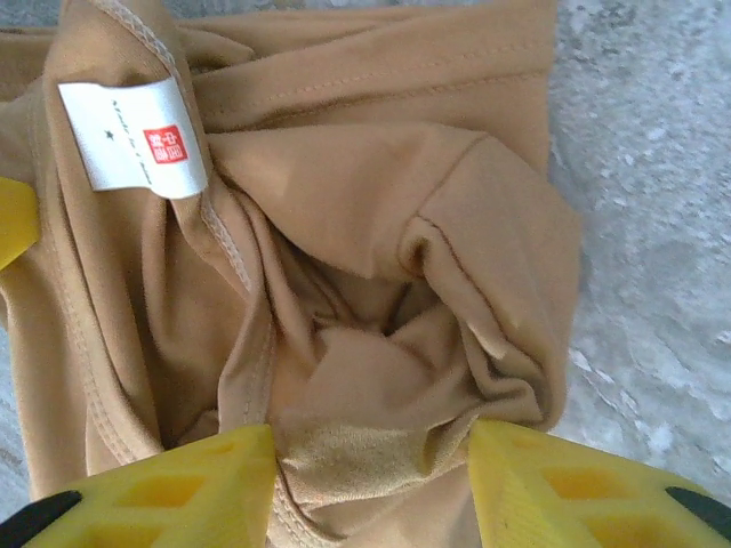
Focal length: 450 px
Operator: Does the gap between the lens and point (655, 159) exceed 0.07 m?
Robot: Yes.
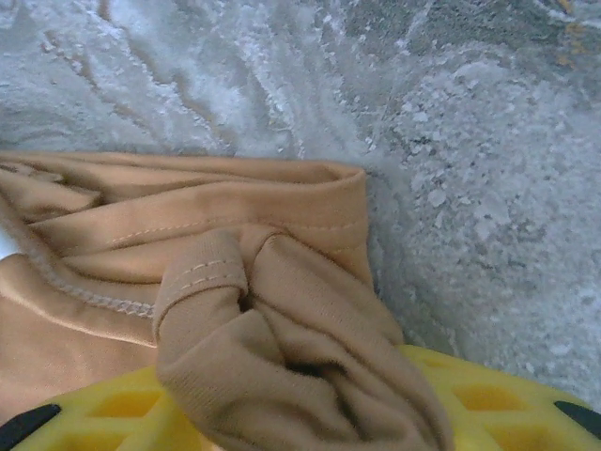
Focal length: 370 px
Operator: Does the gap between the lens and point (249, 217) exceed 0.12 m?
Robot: No.
